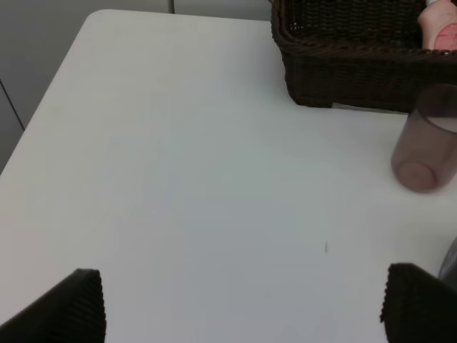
the dark basket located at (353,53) axial distance ahead of gripper:
36 centimeters
the cup axial distance ahead of gripper:
29 centimeters
sideways offset of the cup from fingertips:
right by 18 centimeters
end effector aim correction toward the dark basket:
right by 12 centimeters / up by 1 centimeter
